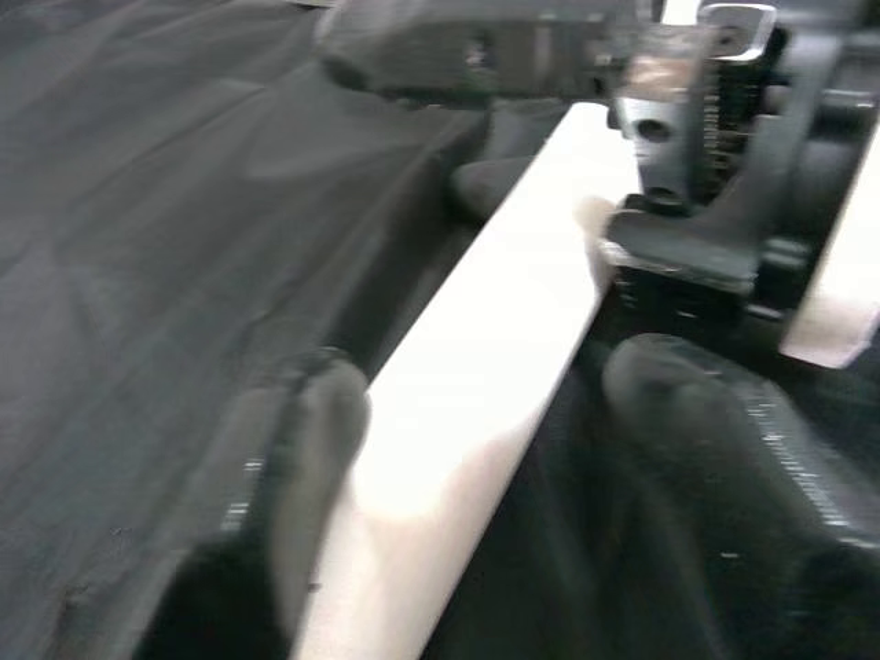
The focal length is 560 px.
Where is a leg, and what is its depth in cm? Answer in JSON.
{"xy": [481, 370], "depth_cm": 11.6}
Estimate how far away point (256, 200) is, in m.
0.217
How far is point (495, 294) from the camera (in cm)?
12.8
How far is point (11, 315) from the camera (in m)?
0.199
